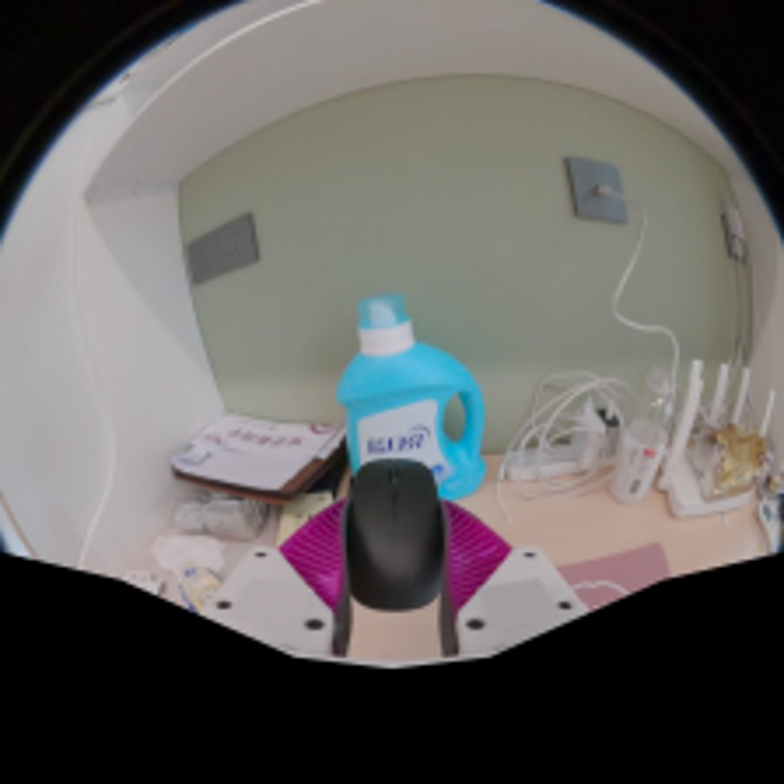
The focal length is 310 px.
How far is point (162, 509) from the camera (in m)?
0.389
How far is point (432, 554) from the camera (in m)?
0.116
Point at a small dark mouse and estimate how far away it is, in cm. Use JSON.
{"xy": [393, 523], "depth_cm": 12.1}
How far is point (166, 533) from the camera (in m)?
0.368
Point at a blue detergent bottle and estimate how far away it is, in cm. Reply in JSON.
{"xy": [397, 393], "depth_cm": 32.7}
